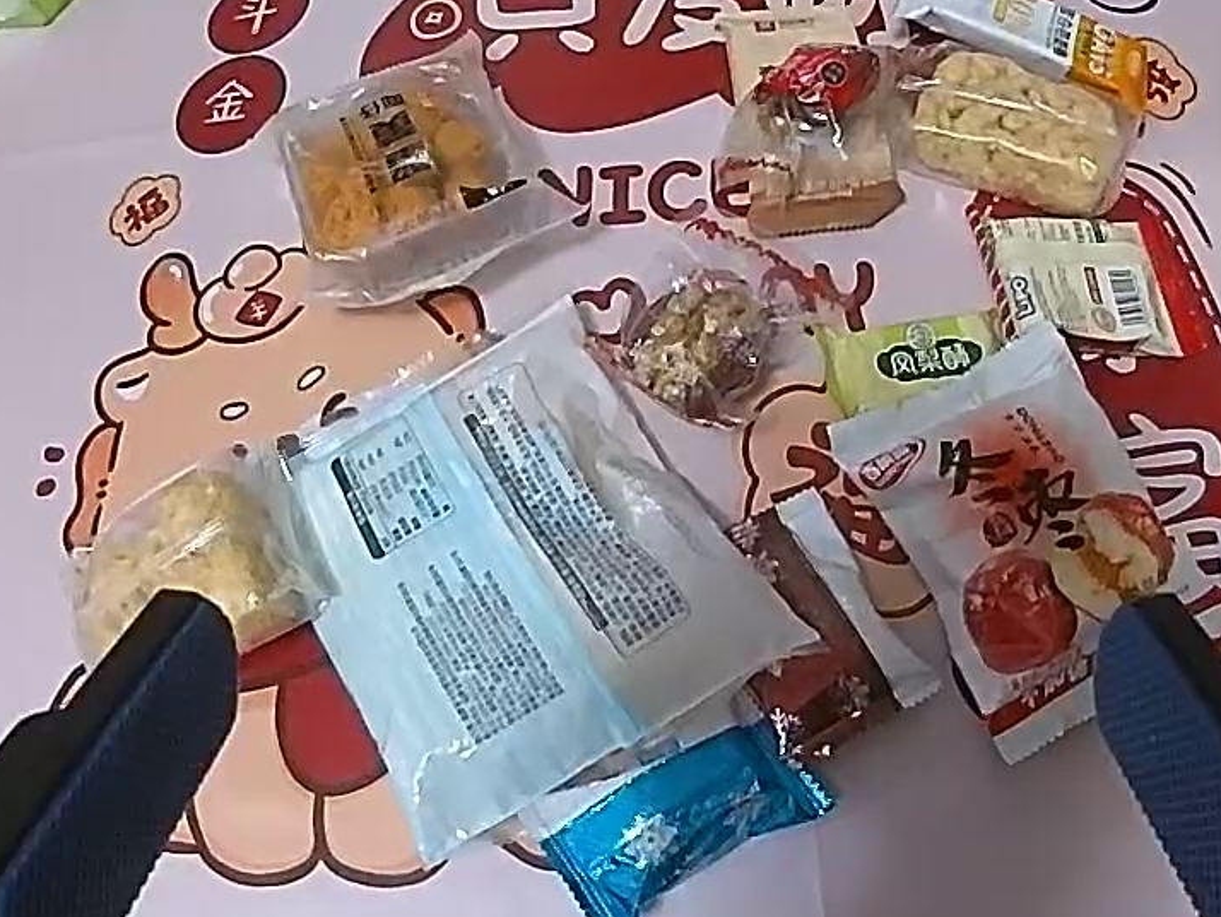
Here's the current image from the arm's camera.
Query: Suppose someone exchanges the positions of the puffed-rice bar located at (x=1023, y=134) and the small blue wrapper located at (x=681, y=827); where would the small blue wrapper located at (x=681, y=827) sit relative to the puffed-rice bar located at (x=1023, y=134) in the photo, right or left?
Result: Right
Query: Measured horizontally, which is nearer the right border of the photo: the orange-ended bar located at (x=1040, y=23) or the small blue wrapper located at (x=681, y=827)?
Result: The orange-ended bar
Query: After swapping the orange-ended bar located at (x=1040, y=23) with the pale blue pack located at (x=527, y=553), is the orange-ended bar located at (x=1040, y=23) on the left or right side of the pale blue pack located at (x=527, y=553), as seen by the camera?
Result: Left
Query: If this picture were rotated 90 degrees counterclockwise, which of the puffed-rice bar located at (x=1023, y=134) or the small blue wrapper located at (x=681, y=827) would be further left?
Result: The puffed-rice bar
